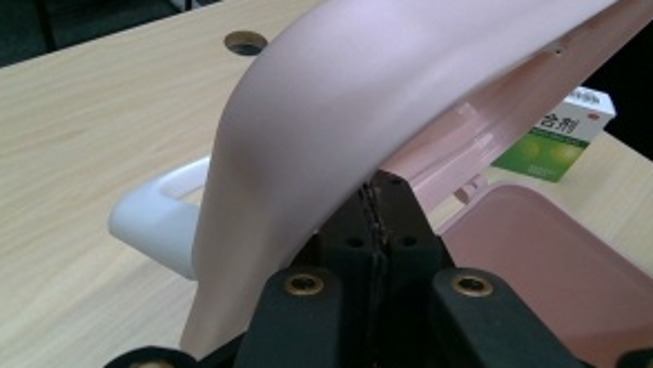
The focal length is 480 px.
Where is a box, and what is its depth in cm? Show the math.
Position in the image: (542, 155)
Opposite edges: (524, 172), (603, 94)
Size in pixels = sqrt((603 - 524)^2 + (172 - 94)^2) = 111 px
True size ≈ 9.7 cm
Depth = focal length * true size / size in pixels = 480 * 9.7 / 111 = 41.9 cm
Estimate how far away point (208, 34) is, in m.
0.540
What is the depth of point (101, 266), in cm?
33.9
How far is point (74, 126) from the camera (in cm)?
41.9
